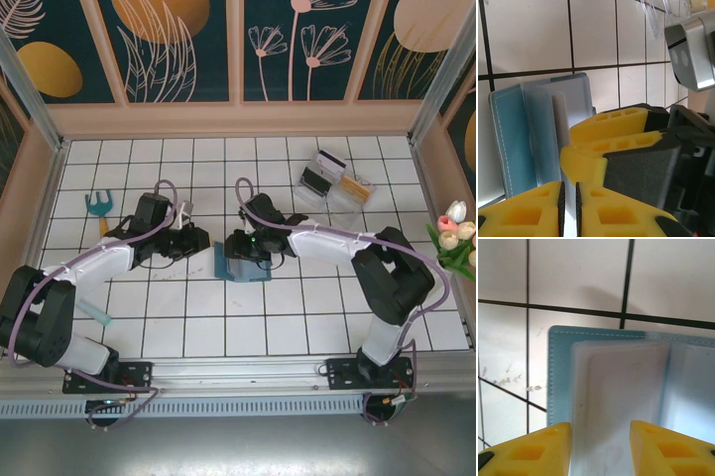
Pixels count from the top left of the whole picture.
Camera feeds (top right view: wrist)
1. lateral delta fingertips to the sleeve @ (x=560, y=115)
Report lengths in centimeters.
0.7 centimetres left
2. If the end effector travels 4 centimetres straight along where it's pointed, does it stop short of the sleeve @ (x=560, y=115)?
yes
